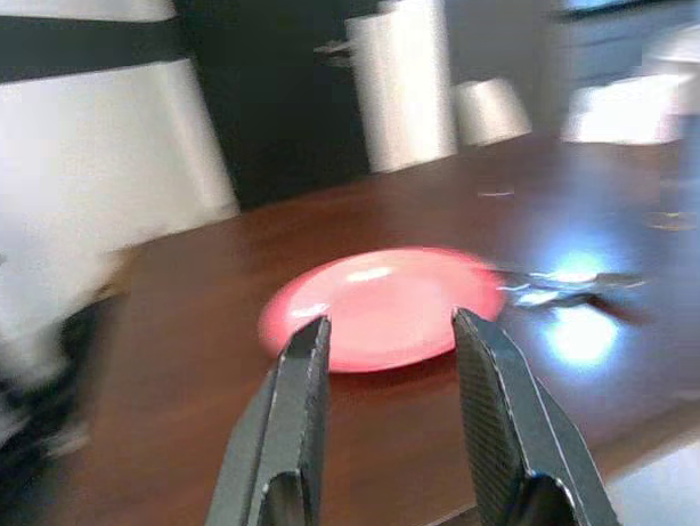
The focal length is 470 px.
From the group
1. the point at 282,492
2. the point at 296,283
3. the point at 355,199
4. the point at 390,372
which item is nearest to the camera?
the point at 282,492

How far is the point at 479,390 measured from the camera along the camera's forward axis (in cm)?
8.4

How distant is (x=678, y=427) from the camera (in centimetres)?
25.8

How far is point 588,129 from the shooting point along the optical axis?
832 mm

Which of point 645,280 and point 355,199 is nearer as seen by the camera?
point 645,280

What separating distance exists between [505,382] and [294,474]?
3.8cm

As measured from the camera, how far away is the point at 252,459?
6.8 centimetres

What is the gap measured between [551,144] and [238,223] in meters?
0.607

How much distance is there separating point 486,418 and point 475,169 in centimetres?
82.3

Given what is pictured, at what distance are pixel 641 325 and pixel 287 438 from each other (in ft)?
1.144

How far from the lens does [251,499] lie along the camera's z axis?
63 mm

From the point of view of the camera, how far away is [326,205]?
2.807ft

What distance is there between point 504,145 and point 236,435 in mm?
957

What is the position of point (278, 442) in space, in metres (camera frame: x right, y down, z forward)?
(-0.011, 0.027, 0.070)

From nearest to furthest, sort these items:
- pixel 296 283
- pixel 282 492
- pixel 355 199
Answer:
1. pixel 282 492
2. pixel 296 283
3. pixel 355 199

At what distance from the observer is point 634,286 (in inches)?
14.89

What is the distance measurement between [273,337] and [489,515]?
0.366 meters

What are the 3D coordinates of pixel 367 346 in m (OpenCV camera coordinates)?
(0.014, 0.067, 0.377)

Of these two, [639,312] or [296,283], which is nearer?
[639,312]

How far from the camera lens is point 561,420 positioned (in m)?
0.073

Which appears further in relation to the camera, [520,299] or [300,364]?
[520,299]

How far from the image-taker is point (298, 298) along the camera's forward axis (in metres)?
0.461

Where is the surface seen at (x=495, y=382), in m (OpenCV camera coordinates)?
(0.025, 0.020, 0.079)
